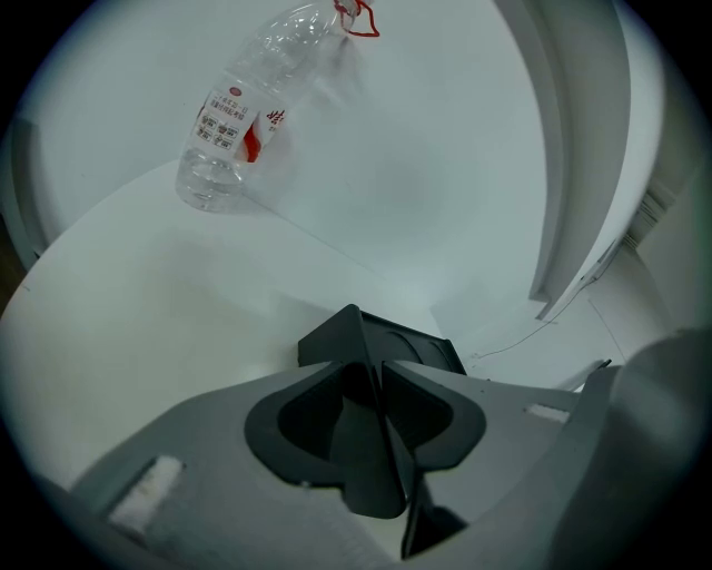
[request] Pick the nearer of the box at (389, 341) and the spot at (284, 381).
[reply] spot at (284, 381)
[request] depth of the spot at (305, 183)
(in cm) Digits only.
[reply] 22.9
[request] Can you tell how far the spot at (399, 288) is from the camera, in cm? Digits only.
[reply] 47.6
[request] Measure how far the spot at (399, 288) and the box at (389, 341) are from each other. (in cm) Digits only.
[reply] 35.2
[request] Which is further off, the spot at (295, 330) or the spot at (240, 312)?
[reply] spot at (295, 330)
